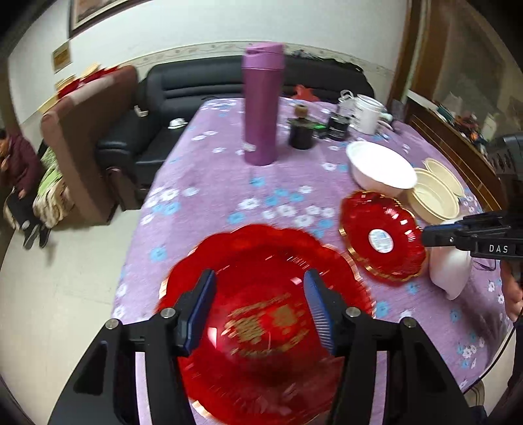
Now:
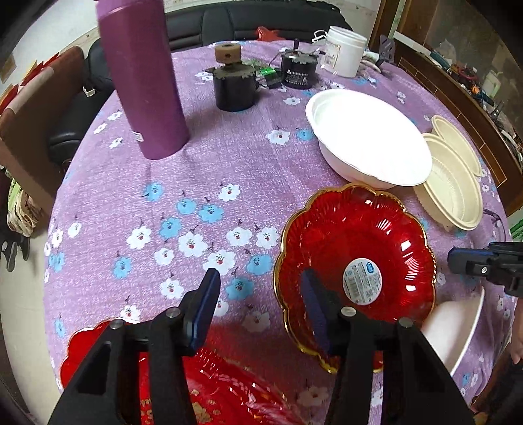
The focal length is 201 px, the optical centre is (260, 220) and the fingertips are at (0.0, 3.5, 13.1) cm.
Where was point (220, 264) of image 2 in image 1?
[304, 221]
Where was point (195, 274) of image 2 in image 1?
[290, 224]
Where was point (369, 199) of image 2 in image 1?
[381, 199]
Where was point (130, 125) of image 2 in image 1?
[245, 139]
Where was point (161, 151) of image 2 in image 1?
[261, 161]
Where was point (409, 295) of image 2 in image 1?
[409, 250]
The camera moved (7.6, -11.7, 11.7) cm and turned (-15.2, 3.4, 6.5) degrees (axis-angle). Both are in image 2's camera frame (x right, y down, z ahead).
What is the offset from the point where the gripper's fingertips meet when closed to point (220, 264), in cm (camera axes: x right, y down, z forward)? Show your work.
Same point in image 1: (304, 221)
Lens distortion: small
With the camera's turn undone = (304, 221) rotated by (15.2, -3.4, -6.5) degrees = (290, 162)
Parallax in y = 162 - 264 = -102 px
Pixels from centre = 162 - 220 = -58 px
Depth = (focal length · move down - pixels from centre · move ahead) / parallax = (201 · (-11.7) - (-58) · 11.7) / (-102) = (-2351.7 - (-678.6)) / (-102) = -1673.1 / (-102) = 16.4 cm
Right of the camera ≈ -3.4 cm
Down from the camera ≈ 3.8 cm
Offset = (right, down, depth) - fingertips = (-3.4, 3.8, 16.4) - (0.0, 3.5, 13.1) = (-3.4, 0.3, 3.3) cm
Between the fingers? no
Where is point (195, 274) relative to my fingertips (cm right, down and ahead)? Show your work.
Same point in image 1: (290, 224)
Lens distortion: small
With the camera's turn undone = (290, 224) rotated by (15.2, -3.4, -6.5) degrees = (276, 167)
Parallax in y = 167 - 274 = -107 px
Pixels from centre = 167 - 220 = -53 px
Depth = (focal length · move down - pixels from centre · move ahead) / parallax = (201 · (-11.7) - (-53) · 11.7) / (-107) = (-2351.7 - (-620.1)) / (-107) = -1731.6 / (-107) = 16.2 cm
Right of the camera ≈ -5.6 cm
Down from the camera ≈ 4.6 cm
Offset = (right, down, depth) - fingertips = (-5.6, 4.6, 16.2) - (0.0, 3.5, 13.1) = (-5.6, 1.1, 3.1) cm
Between the fingers? no
